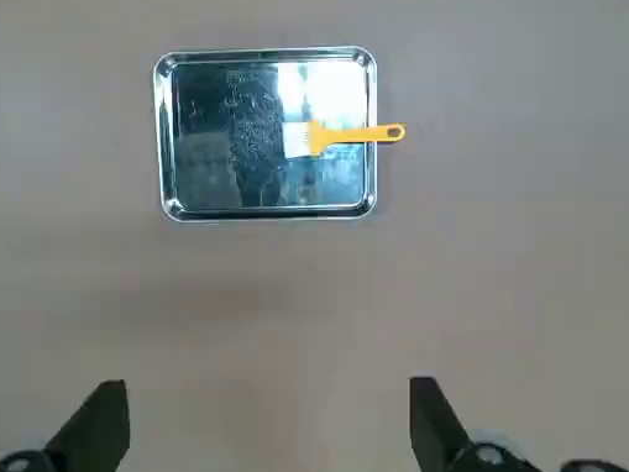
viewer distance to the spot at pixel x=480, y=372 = 65 cm
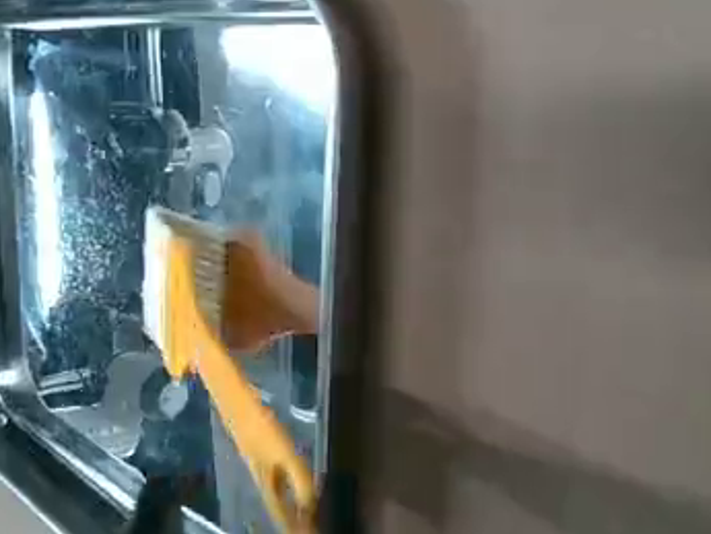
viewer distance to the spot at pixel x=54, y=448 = 35 cm
